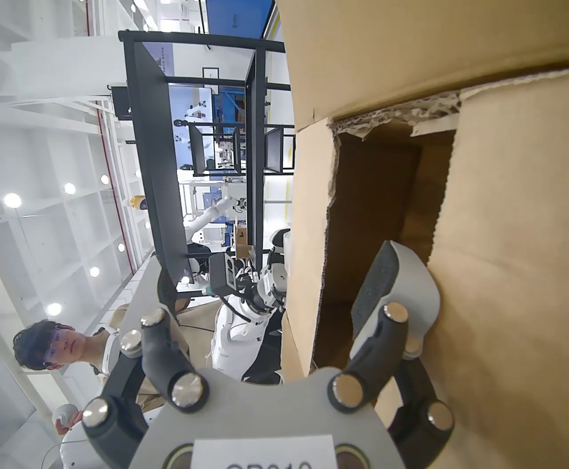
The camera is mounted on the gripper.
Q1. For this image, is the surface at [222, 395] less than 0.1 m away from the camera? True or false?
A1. True

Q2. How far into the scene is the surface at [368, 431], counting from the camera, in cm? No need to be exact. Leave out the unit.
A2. 5

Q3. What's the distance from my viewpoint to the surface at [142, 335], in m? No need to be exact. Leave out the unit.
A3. 0.08

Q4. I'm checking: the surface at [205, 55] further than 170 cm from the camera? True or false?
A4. True

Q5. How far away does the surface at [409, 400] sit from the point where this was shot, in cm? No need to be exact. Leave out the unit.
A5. 7

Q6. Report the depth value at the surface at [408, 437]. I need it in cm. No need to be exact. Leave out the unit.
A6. 6

